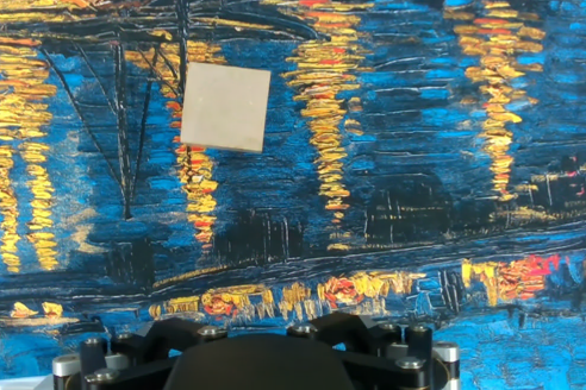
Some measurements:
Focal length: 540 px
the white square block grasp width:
59mm.
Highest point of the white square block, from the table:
59mm.
